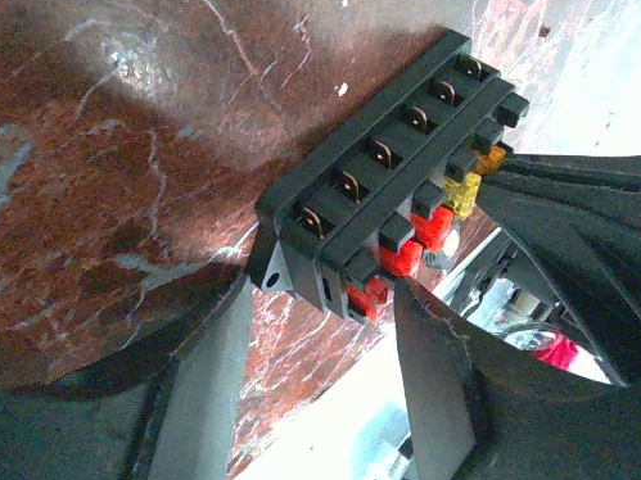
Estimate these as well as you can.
pixel 443,141 distance from lens = 145 mm
pixel 219,155 z-depth = 111 mm
closer to viewer pixel 22,27 vs pixel 374,17 = pixel 22,27
distance to pixel 307,347 minus distance to pixel 401,170 = 87 mm
dist pixel 412,82 to pixel 219,155 = 70 mm
depth reading for pixel 412,82 = 150 mm
pixel 374,17–pixel 401,170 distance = 41 mm
